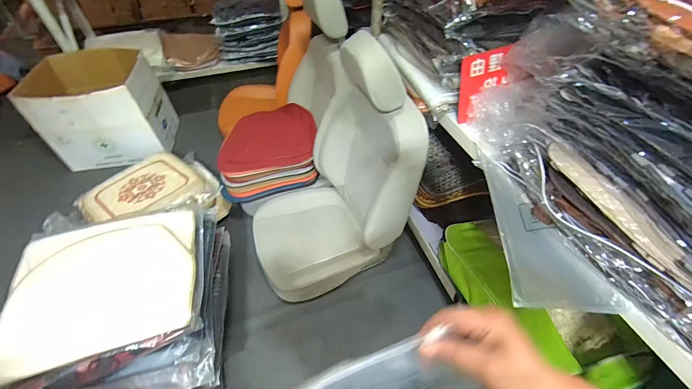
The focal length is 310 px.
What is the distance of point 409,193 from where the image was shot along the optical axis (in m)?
1.087

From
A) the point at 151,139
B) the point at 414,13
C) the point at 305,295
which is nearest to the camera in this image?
the point at 414,13

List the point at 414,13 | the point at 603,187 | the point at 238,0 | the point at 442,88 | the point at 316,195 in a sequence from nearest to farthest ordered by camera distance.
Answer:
the point at 603,187 → the point at 442,88 → the point at 414,13 → the point at 316,195 → the point at 238,0

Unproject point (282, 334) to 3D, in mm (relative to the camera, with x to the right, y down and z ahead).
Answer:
(-254, 563, 1251)

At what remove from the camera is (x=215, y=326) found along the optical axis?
1.010m

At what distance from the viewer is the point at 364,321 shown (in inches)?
50.98

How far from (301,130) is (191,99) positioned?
3.825 feet

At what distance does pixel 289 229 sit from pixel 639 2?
1.187 m

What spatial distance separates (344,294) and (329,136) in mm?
691

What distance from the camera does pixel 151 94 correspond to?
1.752 metres

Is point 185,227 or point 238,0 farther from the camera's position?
point 238,0

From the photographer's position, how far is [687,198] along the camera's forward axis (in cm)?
44.6

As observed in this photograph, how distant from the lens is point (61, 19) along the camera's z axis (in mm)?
1963

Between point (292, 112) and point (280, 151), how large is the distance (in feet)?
0.775

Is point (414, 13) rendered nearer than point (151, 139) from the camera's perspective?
Yes

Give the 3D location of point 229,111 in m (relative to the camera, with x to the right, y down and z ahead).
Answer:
(-0.711, -0.507, 1.907)

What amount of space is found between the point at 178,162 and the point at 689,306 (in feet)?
6.267

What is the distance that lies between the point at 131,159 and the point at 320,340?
1.506 metres

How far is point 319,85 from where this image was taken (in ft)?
4.994

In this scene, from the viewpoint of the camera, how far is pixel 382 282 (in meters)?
1.336

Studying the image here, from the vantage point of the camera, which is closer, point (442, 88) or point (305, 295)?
point (442, 88)

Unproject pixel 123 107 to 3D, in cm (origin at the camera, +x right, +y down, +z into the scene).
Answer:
(-114.8, -45.0, 161.2)

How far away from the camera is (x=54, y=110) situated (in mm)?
1469
